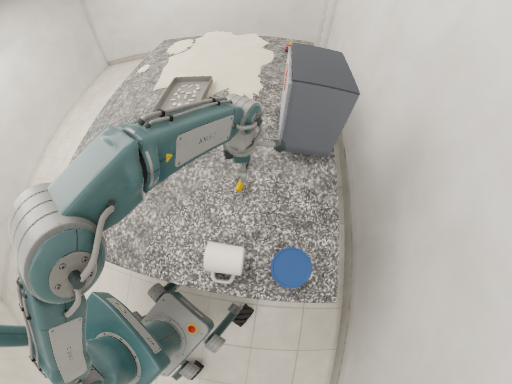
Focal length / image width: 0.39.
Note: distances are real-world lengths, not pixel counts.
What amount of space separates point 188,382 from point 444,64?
2.127 m

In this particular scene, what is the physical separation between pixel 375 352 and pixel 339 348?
1.307ft

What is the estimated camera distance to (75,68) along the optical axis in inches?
69.88

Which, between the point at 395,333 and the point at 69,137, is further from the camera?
the point at 69,137

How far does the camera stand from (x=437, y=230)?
49.5 cm

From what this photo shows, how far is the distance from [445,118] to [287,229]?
2.333 feet

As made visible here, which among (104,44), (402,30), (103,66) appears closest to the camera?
(402,30)

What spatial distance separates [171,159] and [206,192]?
41.5 centimetres

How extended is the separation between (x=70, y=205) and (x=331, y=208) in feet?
2.085

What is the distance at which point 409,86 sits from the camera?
0.658m

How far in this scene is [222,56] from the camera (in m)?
1.009

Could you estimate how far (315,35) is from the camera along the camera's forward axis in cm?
201.8

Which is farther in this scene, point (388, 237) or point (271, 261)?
point (388, 237)

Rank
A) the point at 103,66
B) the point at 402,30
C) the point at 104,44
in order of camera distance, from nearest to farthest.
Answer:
1. the point at 402,30
2. the point at 104,44
3. the point at 103,66

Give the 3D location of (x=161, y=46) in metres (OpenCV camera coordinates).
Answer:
(-0.728, -1.121, 1.147)

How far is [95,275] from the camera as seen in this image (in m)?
0.142

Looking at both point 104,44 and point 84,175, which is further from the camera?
point 104,44

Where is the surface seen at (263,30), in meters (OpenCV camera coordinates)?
(0.099, -2.138, 2.068)

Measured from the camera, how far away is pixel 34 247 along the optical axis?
0.258 ft

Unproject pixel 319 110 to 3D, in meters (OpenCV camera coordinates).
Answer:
(0.176, -0.226, 0.508)

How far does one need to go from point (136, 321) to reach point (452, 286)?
946 millimetres

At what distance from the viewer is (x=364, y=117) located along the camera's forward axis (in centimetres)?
117.0

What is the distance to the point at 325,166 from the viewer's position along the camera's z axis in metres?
0.680
